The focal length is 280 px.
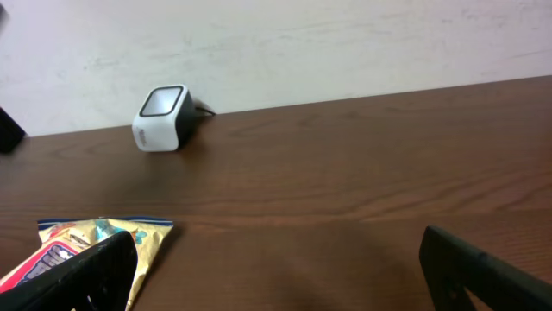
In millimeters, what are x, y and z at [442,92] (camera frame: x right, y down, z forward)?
(333, -121, 549)

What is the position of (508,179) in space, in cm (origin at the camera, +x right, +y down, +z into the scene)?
(27.7, 3.0, 32.7)

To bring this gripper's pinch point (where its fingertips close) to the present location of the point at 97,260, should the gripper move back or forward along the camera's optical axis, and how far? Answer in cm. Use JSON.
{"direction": "back", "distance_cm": 1.9}

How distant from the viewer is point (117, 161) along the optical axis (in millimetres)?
508

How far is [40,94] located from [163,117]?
0.36 m

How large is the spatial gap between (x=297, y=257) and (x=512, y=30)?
0.57 m

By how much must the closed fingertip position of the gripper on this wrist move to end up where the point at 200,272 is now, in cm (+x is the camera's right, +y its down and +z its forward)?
(-7.4, 8.5, 18.7)

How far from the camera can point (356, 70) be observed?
0.55m

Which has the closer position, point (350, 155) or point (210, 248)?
point (210, 248)

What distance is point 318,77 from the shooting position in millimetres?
565

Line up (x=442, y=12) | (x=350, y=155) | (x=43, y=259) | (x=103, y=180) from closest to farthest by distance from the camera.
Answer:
1. (x=43, y=259)
2. (x=350, y=155)
3. (x=103, y=180)
4. (x=442, y=12)

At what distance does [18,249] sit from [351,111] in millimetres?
545

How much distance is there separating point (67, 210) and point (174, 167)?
0.16m

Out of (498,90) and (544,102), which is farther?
(498,90)

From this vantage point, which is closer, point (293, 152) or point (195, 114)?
point (293, 152)

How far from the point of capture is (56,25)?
540mm

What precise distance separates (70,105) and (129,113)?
5.39 inches

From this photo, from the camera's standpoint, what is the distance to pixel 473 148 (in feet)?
1.27

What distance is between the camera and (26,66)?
1.928 feet

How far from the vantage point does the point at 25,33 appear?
551 mm

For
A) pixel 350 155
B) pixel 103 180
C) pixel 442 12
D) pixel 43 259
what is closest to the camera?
pixel 43 259

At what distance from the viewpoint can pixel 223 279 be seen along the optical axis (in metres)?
0.27

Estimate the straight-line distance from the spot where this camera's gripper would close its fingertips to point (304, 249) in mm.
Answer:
205

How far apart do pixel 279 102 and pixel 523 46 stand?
0.47m

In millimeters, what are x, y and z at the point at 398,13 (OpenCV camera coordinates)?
(225, -252, 498)

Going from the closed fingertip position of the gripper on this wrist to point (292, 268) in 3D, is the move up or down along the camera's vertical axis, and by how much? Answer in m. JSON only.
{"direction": "down", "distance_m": 0.075}

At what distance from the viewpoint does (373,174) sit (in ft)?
1.22
